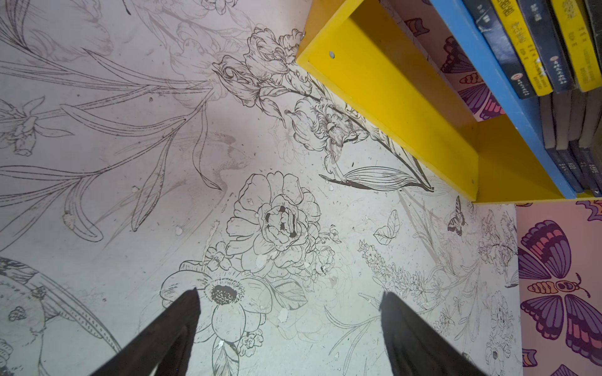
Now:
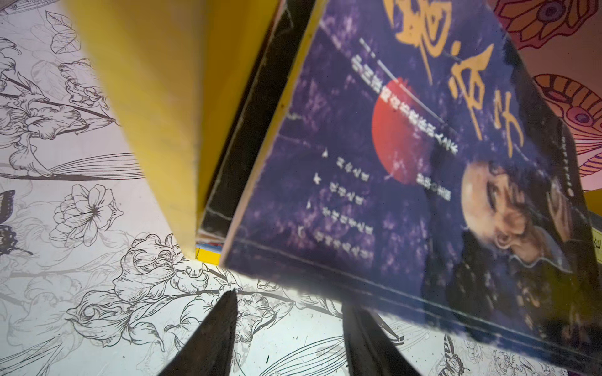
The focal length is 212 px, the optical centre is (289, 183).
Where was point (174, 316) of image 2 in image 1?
[290, 105]
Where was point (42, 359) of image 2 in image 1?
[200, 94]
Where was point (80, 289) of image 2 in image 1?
[220, 50]
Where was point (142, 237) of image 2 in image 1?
[261, 28]
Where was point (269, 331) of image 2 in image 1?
[353, 146]
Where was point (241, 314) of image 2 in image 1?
[335, 125]
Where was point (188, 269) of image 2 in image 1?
[297, 72]
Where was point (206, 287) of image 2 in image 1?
[311, 93]
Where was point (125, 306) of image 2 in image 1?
[255, 81]
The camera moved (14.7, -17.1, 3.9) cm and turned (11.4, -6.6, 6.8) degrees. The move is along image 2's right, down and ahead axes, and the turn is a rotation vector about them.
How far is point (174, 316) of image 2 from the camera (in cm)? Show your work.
In image 1: (290, 105)
Lens distortion: small, but non-square pixels can throw off triangulation
Depth ≈ 22.7 cm
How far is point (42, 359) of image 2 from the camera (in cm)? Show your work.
In image 1: (200, 94)
Lens distortion: small, but non-square pixels can throw off triangulation
Depth ≈ 18.2 cm
